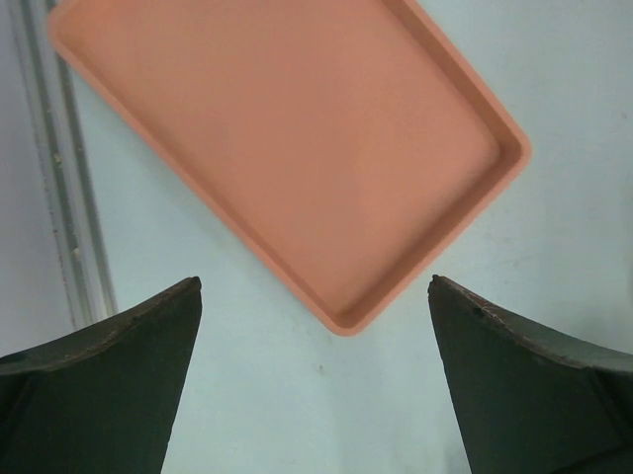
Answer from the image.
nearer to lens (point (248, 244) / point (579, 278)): point (248, 244)
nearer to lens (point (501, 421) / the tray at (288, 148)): point (501, 421)
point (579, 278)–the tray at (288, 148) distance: 29.7 centimetres
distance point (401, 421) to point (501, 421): 30.5 centimetres
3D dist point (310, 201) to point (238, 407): 20.1 centimetres
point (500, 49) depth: 34.1 centimetres
